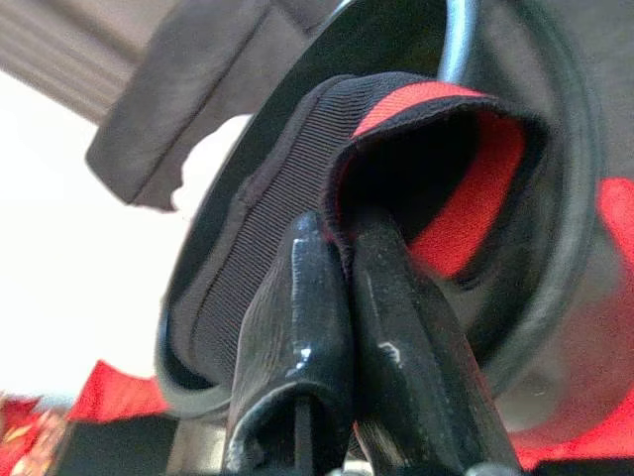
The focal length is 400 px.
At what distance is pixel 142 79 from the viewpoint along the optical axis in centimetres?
92.6

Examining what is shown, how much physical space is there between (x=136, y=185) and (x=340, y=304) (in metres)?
1.095

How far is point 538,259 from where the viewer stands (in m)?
0.112

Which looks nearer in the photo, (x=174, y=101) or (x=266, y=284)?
(x=266, y=284)

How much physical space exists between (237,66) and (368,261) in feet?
2.947

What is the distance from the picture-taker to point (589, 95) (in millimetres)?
127

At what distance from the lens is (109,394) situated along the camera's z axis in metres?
0.803

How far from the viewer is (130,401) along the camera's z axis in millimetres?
797

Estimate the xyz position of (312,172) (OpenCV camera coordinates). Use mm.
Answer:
(-2, -27, 173)

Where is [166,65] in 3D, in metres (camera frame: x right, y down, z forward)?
(-0.336, -0.378, 0.896)

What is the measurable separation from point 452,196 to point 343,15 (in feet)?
0.919

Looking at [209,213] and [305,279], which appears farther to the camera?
[209,213]

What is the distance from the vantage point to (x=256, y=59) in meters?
0.851

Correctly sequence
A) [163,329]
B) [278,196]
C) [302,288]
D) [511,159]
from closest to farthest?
[302,288], [511,159], [278,196], [163,329]

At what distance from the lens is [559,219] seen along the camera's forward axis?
112 millimetres

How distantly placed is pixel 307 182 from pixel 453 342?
125 mm

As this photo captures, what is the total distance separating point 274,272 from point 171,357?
0.707ft

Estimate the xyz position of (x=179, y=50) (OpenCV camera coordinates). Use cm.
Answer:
(-30.1, -40.6, 87.8)

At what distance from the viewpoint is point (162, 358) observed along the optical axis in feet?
0.824

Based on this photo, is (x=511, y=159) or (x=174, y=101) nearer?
(x=511, y=159)

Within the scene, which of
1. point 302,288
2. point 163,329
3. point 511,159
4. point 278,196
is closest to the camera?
point 302,288

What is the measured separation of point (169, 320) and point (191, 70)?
2.491 feet

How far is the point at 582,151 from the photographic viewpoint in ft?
0.380
